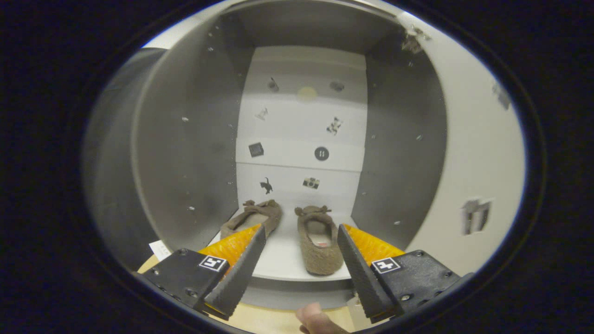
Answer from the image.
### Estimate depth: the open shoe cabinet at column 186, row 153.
approx. 17.8 centimeters

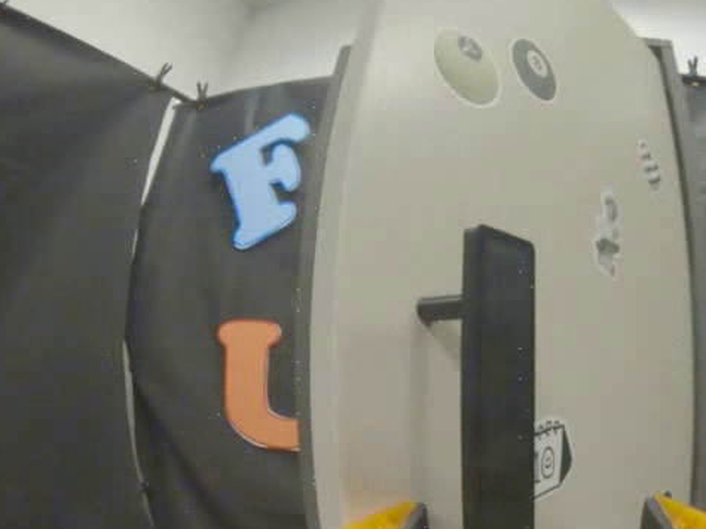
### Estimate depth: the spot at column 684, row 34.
approx. 126.3 centimeters

